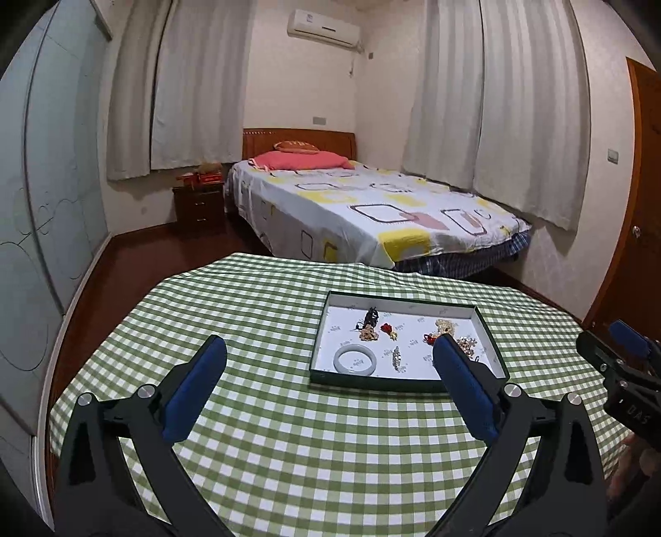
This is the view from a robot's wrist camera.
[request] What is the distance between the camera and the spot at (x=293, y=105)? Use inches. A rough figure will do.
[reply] 93 in
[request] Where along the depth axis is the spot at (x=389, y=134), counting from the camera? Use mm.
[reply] 2405 mm
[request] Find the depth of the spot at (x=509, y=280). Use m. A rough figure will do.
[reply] 1.60 m
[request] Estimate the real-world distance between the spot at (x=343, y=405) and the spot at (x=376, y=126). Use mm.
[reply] 2871 mm
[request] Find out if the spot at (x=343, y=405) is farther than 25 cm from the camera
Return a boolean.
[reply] true
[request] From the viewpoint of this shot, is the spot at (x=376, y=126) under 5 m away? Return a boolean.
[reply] true
